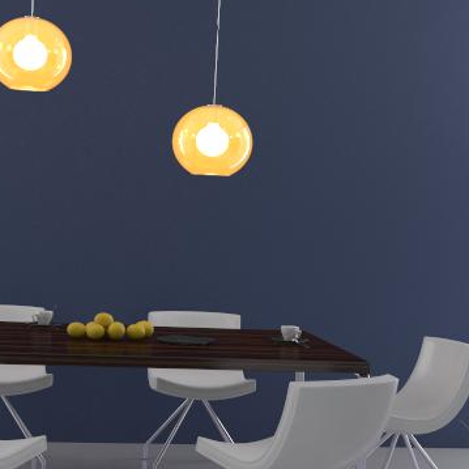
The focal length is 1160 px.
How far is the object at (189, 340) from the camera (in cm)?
509.4
